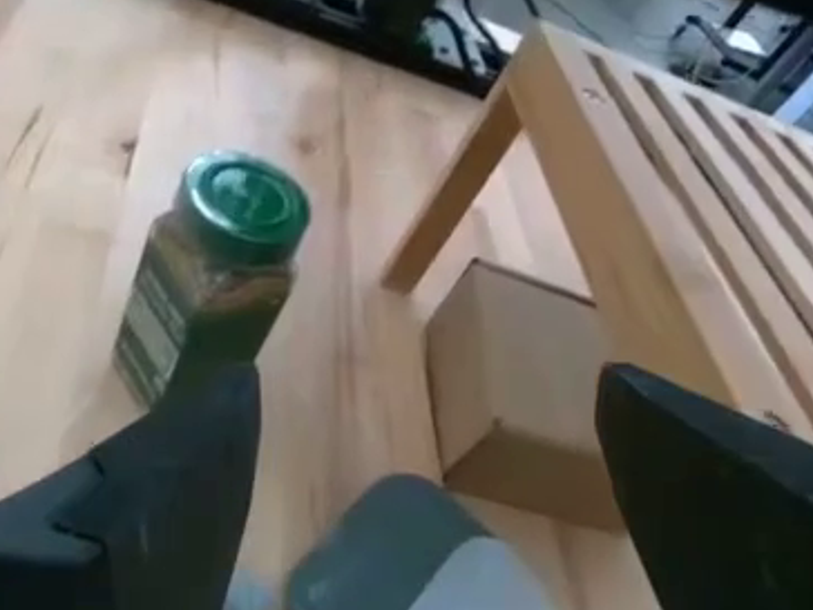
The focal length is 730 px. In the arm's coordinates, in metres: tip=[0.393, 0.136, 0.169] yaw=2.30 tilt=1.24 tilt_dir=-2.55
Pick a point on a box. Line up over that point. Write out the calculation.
Box: pixel (519, 345)
Where the gripper would land: below the image
Error right in the image ~ 0.118 m
Error up in the image ~ 0.162 m
Image right, in the arm's axes = (cos(yaw), sin(yaw)) = (cos(2.30), sin(2.30)) = (-0.666, 0.746)
Image up, in the arm's axes = (-sin(yaw), cos(yaw)) = (-0.746, -0.666)
Move = error right * image right + error up * image up = 0.118 * (-0.666, 0.746) + 0.162 * (-0.746, -0.666) = (-0.199, -0.020) m
New position = tip + move = (0.393, 0.136) + (-0.199, -0.020) = (0.194, 0.116) m
Length of the move = sqrt((-0.199)**2 + (-0.020)**2) = 0.200 m
Already lined up (within 0.02 m)? 0.200 >= 0.02, so no
